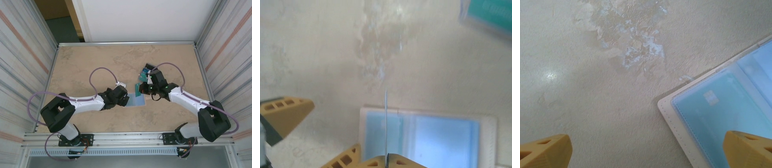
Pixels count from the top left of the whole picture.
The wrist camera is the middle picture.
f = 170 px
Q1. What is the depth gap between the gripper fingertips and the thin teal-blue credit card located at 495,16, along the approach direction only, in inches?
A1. Roughly 3.6 inches.

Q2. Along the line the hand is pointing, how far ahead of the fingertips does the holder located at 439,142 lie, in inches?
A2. 2.7 inches or so.

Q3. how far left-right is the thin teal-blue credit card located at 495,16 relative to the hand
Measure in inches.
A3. Maybe 3.5 inches right.

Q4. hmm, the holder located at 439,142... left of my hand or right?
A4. Right, as far as I can tell.

